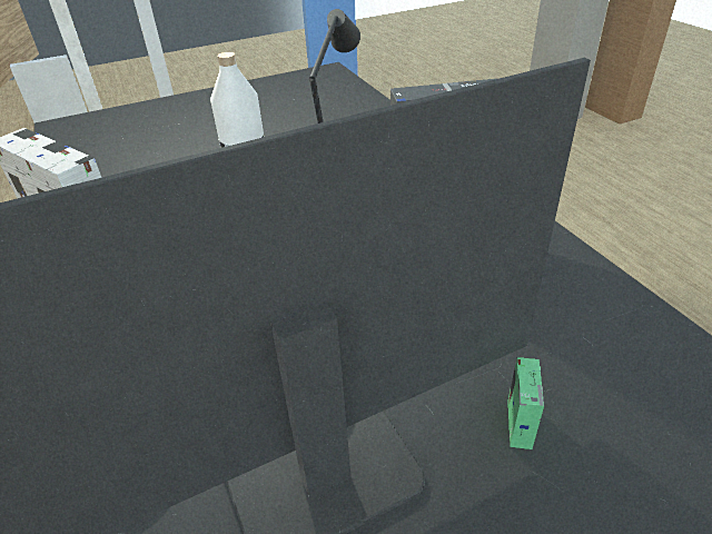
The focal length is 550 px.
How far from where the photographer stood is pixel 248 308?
0.484 meters

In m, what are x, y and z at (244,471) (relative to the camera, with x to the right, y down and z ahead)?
(-0.124, 0.226, 0.612)

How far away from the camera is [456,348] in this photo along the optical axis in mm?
668

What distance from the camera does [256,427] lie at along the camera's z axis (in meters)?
0.579

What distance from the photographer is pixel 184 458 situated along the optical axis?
1.821ft

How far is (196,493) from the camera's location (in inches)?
23.43

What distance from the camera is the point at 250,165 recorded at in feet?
1.336

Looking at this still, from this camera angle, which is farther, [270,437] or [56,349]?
[270,437]

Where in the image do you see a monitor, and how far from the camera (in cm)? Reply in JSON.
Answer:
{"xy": [236, 298], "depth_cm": 47.1}

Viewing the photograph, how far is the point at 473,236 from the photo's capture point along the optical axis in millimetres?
566

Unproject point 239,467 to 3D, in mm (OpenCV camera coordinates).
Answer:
(-127, 219, 605)

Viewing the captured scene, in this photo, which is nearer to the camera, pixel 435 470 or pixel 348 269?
pixel 348 269

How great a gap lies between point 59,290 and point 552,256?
0.832 metres

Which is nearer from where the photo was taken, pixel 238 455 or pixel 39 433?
pixel 39 433

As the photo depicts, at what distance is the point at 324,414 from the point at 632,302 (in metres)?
0.591

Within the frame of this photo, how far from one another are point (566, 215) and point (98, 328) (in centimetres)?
253.5

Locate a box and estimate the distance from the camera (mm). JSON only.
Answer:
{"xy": [525, 403], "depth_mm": 648}

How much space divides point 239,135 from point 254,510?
67.4 cm

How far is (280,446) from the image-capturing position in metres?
0.617
